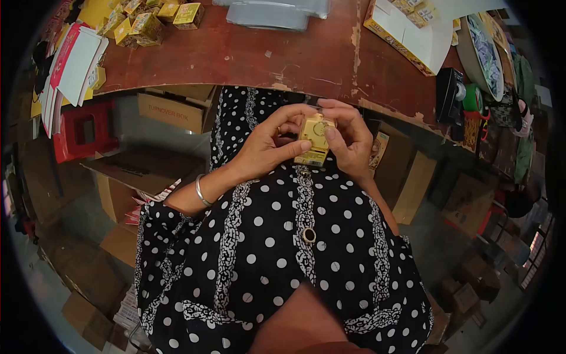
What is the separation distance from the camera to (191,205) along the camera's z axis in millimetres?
293

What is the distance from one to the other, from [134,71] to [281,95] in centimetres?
37.8

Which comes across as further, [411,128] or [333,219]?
[411,128]

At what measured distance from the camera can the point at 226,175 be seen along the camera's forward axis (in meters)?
0.28

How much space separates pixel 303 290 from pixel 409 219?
1003mm

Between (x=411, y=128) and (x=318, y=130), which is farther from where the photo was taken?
(x=411, y=128)

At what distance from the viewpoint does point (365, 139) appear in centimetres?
24.8

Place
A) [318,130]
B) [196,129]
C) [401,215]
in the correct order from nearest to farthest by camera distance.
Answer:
1. [318,130]
2. [196,129]
3. [401,215]

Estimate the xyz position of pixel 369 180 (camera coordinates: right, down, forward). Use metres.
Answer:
(0.154, 0.017, 0.296)

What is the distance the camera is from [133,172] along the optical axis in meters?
0.54

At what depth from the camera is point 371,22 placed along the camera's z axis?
23.4cm

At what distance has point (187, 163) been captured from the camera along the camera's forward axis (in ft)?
3.37

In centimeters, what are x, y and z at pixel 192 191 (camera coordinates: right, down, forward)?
(-16.7, 3.9, 30.9)

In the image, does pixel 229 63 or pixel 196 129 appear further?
pixel 196 129

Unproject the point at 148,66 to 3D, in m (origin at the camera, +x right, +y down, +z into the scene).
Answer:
(-0.283, -0.220, 0.261)

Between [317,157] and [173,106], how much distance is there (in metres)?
0.72

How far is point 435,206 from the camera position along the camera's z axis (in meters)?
1.04

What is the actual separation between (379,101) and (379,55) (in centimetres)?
10.5

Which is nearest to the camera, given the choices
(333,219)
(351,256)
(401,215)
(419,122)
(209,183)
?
(351,256)

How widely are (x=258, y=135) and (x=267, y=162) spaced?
0.04 m

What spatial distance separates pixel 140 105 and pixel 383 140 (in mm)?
1213

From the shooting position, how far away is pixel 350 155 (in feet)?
0.84

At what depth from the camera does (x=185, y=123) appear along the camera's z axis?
715 mm
